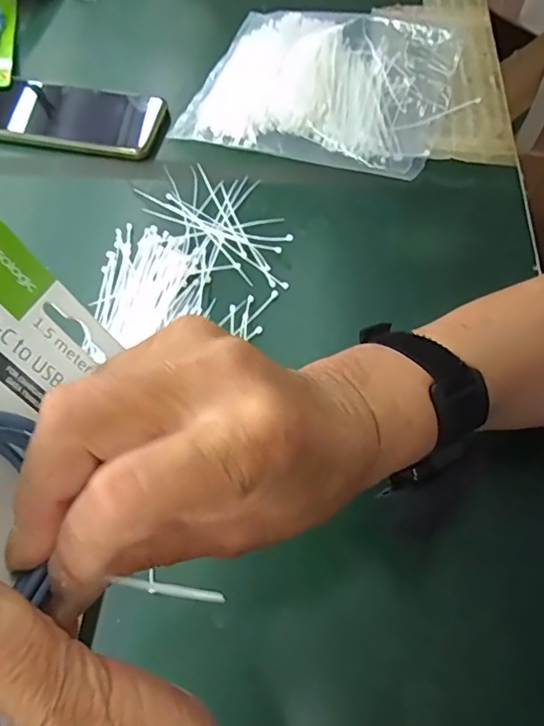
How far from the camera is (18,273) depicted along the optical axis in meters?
0.206

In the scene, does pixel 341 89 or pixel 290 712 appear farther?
pixel 341 89

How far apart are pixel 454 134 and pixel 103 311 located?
353 mm

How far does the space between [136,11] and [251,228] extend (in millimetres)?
392

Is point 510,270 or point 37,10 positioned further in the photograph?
point 37,10

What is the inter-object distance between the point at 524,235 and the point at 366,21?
25.3 centimetres

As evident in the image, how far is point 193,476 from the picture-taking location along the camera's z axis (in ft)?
0.456

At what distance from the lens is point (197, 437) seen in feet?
0.475

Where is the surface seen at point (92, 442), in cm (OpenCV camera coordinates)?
(-5.2, 2.3, 15.2)

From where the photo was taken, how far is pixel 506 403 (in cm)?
26.2

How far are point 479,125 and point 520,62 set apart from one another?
0.714 metres

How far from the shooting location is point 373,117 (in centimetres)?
48.9

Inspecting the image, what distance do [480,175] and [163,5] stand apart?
43.2 cm

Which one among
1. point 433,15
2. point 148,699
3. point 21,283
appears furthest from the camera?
point 433,15

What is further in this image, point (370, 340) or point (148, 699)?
point (370, 340)

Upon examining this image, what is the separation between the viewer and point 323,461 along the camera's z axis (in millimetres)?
175

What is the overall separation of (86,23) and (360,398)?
2.099 feet

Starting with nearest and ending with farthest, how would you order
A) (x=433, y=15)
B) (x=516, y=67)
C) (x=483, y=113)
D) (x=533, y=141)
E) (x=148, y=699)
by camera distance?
(x=148, y=699) < (x=483, y=113) < (x=433, y=15) < (x=516, y=67) < (x=533, y=141)

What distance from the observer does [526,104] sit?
116.8cm

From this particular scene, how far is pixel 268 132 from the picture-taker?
48.9 cm

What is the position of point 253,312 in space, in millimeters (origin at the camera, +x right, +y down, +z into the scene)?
(-14, -37, 400)

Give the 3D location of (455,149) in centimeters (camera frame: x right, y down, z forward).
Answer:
(16.8, -19.2, 48.6)

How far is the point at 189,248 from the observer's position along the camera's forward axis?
425 mm
